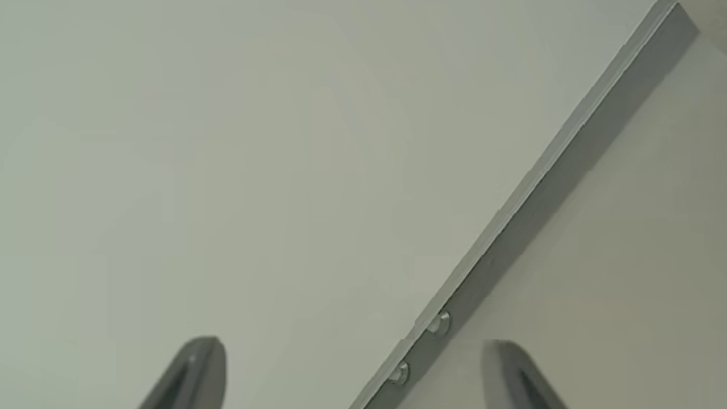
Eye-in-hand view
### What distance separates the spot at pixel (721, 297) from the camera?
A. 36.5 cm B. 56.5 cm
B

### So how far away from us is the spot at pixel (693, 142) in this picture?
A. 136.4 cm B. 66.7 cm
B

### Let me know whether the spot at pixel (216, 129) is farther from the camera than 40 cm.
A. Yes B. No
A

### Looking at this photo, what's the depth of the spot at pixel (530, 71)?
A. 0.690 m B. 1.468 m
A

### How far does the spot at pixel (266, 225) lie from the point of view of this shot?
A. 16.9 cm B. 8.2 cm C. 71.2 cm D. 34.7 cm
C

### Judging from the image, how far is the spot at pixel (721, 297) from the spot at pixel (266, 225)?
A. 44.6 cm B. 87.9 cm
A

